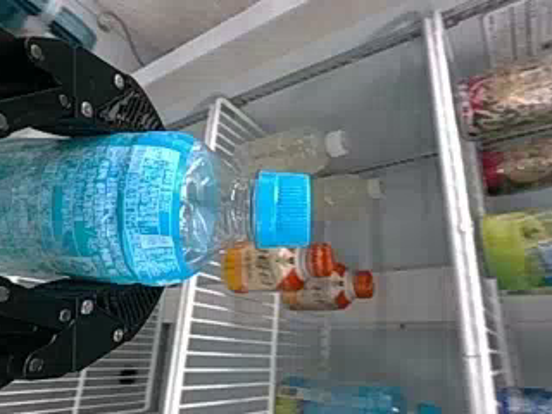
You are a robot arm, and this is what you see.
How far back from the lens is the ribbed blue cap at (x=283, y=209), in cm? ~15.2cm.
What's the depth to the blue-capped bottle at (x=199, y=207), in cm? ~14.3cm.
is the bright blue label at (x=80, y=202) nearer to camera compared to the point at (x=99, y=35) Yes.
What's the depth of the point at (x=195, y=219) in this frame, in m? ~0.142m.
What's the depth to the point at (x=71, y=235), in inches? ~5.4in.
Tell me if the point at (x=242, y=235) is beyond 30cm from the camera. No.
